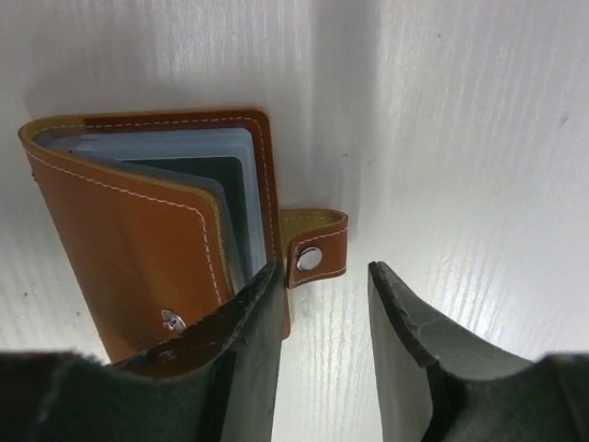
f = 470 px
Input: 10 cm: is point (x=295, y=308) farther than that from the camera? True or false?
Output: true
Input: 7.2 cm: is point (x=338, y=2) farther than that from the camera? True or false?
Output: true
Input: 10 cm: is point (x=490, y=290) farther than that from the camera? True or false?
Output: true
